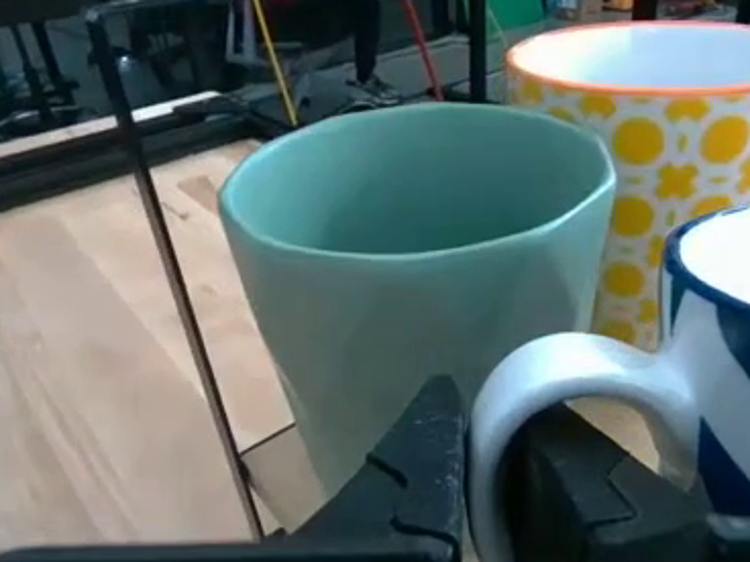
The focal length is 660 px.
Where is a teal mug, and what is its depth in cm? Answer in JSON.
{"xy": [414, 216], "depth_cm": 19.0}
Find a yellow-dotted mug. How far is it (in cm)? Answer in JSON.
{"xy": [695, 94], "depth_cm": 15.3}
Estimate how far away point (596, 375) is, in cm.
9.0
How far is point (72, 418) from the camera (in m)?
0.301
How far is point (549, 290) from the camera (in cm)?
12.9
